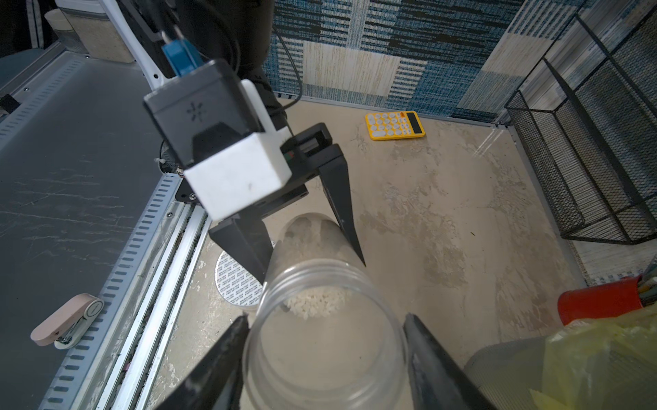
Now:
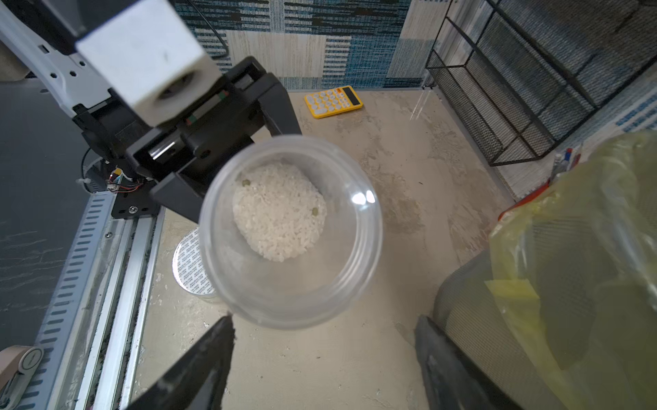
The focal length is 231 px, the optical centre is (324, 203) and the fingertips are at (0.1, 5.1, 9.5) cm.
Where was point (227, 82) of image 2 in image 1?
[295, 144]
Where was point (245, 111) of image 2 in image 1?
[305, 174]
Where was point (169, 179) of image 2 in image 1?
[226, 224]
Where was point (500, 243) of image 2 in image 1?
[560, 354]
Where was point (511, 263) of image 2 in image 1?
[570, 384]
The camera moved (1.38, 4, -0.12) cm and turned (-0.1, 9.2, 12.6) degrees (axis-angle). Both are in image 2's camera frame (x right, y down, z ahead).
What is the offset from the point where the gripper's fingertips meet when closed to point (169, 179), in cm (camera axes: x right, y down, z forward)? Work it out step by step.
Match in image 1: (226, 224)
Lens distortion: small
Corrected for the turn = (226, 224) rotated by (0.1, -9.2, -12.6) degrees = (187, 252)
Disparity in y = 252 - 179 = 73 px
Pixels from centre = 252 - 203 = 49 px
Depth = (focal length * move down - pixels from centre * move ahead) / disparity = (231 * 4 - 49 * (-0.12)) / 73 = (924 - (-5.88)) / 73 = 929.88 / 73 = 12.7 cm
Right of the camera = (x - centre x) * depth / focal length = (169 - 324) * 12.7 / 231 = -8.5 cm
Down from the camera = (y - centre y) * depth / focal length = (179 - 203) * 12.7 / 231 = -1.3 cm
From the fingertips = (right, down, depth) - fingertips = (-8.5, -1.3, 12.7) - (0.1, 5.1, 9.5) = (-8.6, -6.4, 3.2) cm
Between the fingers? no
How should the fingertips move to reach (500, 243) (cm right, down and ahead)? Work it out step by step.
Match in image 1: (560, 354)
Lens distortion: small, but non-square pixels can throw off triangulation
Estimated depth: about 23.1 cm
Right of the camera: about 17.6 cm
Down from the camera: about 3.7 cm
From the fingertips = (right, down, depth) - fingertips = (17.6, 3.7, 23.1) - (0.1, 5.1, 9.5) = (17.5, -1.4, 13.6) cm
Between the fingers? no
